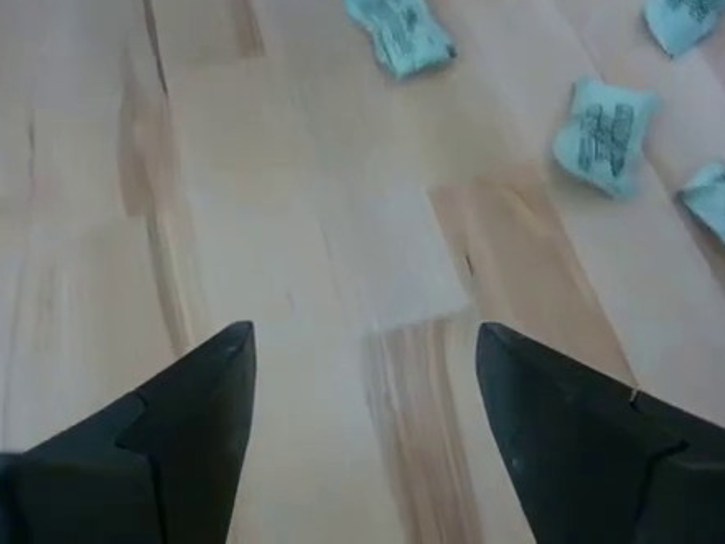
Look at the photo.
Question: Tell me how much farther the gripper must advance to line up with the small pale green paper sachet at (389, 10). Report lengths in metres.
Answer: Still 0.155 m.

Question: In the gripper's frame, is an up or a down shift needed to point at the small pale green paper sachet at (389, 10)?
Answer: In the tool frame, pointing straight at the small pale green paper sachet at (389, 10) requires the gripper to move up.

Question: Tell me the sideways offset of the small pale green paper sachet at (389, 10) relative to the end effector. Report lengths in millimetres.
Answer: For the small pale green paper sachet at (389, 10): 20 mm right.

